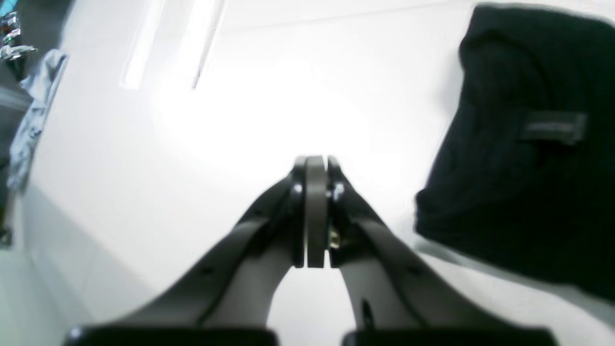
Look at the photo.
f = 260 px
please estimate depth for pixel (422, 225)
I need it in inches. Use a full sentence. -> Pixel (422, 225) lies at roughly 8.4 in from the camera.
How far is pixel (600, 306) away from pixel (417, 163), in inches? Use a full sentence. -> The estimated distance from pixel (417, 163) to pixel (600, 306) is 6.3 in.
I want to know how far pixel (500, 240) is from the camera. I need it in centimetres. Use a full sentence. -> Pixel (500, 240) has a depth from the camera of 19.1 cm.
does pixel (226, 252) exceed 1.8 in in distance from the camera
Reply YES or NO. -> YES
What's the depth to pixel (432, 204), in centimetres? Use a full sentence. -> In camera coordinates, pixel (432, 204) has a depth of 21.3 cm.
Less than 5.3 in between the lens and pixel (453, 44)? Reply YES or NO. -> NO
